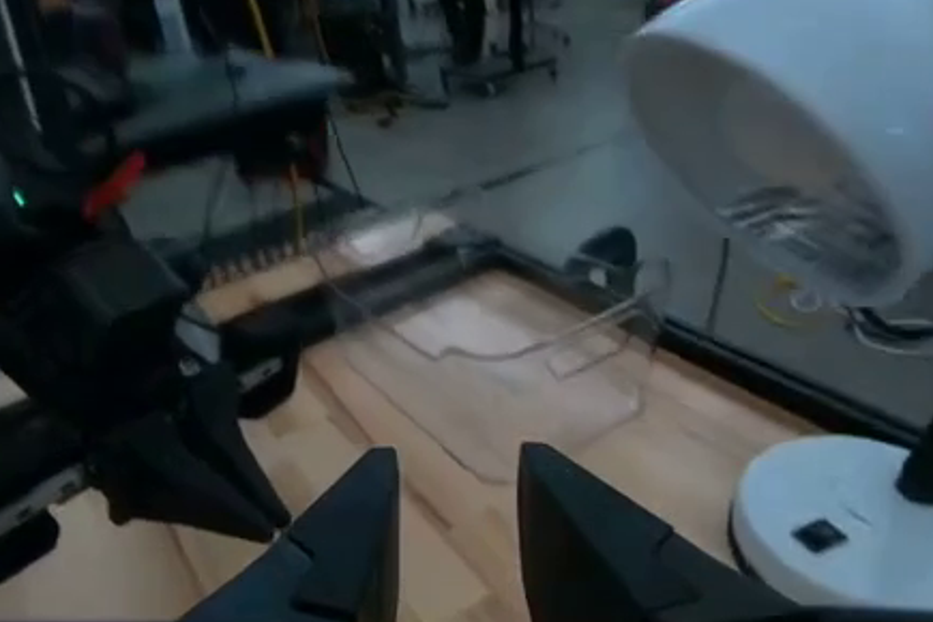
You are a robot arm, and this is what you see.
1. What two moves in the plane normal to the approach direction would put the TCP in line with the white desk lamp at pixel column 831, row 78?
I'd say 11.7 cm right and 5.9 cm up.
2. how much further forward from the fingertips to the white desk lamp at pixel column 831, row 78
That'd be 11.3 cm.
